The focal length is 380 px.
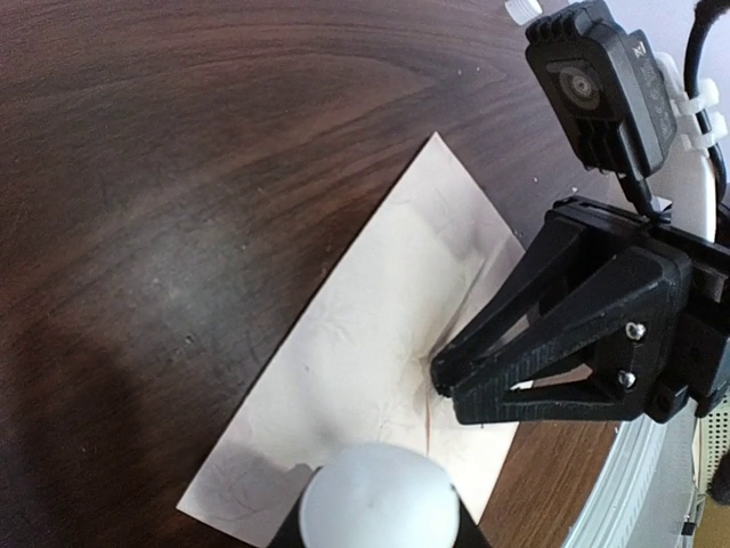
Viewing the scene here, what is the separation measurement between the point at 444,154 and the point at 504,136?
6.0 cm

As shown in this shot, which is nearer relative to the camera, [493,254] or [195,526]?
[195,526]

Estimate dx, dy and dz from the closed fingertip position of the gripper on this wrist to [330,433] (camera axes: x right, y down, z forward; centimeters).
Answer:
(-1.4, -1.0, 1.3)

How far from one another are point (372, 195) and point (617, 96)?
0.085 m

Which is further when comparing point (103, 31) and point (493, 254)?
point (493, 254)

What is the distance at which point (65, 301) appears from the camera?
7.0 cm

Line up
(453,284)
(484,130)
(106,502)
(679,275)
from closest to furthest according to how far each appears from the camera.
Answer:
1. (106,502)
2. (679,275)
3. (453,284)
4. (484,130)

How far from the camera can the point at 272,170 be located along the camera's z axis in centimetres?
10.8

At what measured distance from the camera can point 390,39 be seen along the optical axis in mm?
151

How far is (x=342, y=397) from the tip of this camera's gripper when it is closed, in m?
0.028

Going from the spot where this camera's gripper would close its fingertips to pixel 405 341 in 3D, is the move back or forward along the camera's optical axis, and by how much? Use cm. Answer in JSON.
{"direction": "forward", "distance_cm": 3.5}

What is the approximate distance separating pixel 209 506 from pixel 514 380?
0.093 meters

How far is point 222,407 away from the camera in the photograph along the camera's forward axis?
0.089 m

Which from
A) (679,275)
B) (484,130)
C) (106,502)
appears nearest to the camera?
(106,502)

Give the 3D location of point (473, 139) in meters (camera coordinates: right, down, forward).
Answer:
(0.048, -0.070, 0.173)

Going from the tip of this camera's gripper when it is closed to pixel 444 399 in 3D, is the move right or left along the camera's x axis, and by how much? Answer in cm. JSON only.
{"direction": "right", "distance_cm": 2.4}

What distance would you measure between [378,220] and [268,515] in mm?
98

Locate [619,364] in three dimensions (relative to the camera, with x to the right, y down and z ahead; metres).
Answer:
(0.084, 0.027, 0.112)

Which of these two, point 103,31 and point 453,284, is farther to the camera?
point 453,284

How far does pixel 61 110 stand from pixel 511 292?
0.151m

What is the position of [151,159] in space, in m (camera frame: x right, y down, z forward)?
(-0.059, -0.033, 0.086)

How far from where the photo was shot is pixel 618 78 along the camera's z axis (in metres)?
0.077

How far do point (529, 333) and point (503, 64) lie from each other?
0.643ft

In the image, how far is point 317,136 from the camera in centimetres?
11.9

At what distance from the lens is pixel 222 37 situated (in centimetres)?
10.2

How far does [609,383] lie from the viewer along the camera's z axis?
119mm

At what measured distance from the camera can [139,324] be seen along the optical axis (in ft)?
0.263
